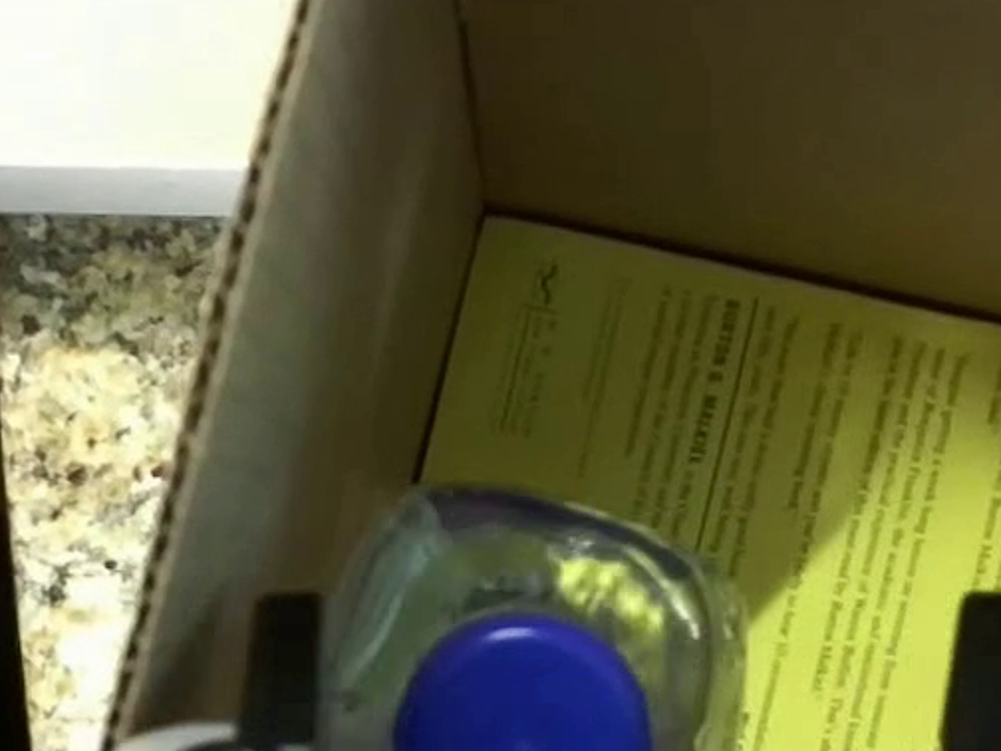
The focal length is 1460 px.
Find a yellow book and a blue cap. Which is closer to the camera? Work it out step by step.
Yellow book: at (827, 432), depth: about 33.8 cm
Blue cap: at (519, 730), depth: about 17.4 cm
Compare the depths: 17.4 < 33.8
Closer: blue cap
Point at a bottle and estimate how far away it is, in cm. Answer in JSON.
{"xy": [537, 640], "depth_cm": 17.5}
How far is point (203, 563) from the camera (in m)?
0.15
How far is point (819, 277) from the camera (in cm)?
34.3
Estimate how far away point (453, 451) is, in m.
0.34
